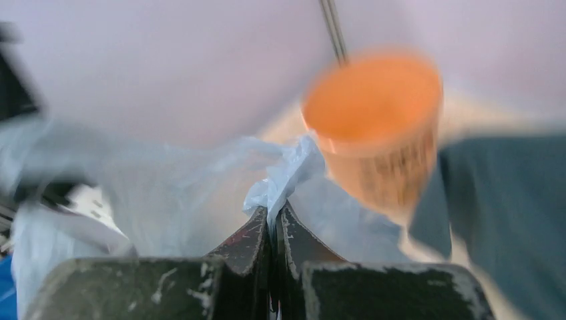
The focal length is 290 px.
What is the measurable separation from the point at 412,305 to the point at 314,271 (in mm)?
11

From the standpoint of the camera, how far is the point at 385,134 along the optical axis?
681mm

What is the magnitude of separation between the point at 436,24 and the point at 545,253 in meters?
0.592

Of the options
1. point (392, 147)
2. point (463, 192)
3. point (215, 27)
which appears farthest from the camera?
point (215, 27)

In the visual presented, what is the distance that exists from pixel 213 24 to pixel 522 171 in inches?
28.69

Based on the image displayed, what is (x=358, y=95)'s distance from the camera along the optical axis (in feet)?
2.035

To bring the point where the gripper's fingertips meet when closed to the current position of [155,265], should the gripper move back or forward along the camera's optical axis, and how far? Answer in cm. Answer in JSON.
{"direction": "back", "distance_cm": 11.6}

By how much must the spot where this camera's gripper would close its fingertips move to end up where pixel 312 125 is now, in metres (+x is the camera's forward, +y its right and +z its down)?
(0.401, 0.059, -0.091)

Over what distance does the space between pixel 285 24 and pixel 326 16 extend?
0.516 feet

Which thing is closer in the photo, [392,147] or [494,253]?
[494,253]

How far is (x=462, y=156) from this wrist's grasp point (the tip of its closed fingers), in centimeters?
19.9

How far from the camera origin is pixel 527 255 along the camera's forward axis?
0.950ft

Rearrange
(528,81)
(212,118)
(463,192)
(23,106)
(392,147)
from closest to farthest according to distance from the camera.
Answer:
(23,106)
(463,192)
(392,147)
(528,81)
(212,118)

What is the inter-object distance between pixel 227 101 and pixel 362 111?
16.32 inches

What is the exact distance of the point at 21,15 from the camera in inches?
21.06

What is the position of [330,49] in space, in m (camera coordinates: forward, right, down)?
(0.998, 0.162, -0.392)

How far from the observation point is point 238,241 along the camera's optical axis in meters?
0.088

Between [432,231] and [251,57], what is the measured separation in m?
0.685

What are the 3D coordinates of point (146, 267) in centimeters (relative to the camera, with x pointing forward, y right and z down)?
(3.3, -1.6, 1.2)

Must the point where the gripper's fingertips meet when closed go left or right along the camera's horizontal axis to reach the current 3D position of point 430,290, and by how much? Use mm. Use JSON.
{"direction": "right", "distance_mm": 20}

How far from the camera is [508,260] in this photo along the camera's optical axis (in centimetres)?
31.4

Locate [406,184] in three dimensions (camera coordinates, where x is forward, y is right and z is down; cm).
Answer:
(51.3, 22.0, 4.0)

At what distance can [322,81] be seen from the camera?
22.78 inches

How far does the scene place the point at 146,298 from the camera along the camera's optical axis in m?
0.030

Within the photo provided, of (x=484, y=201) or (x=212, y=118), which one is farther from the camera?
(x=212, y=118)

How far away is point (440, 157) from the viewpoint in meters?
0.281

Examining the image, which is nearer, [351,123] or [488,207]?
[488,207]
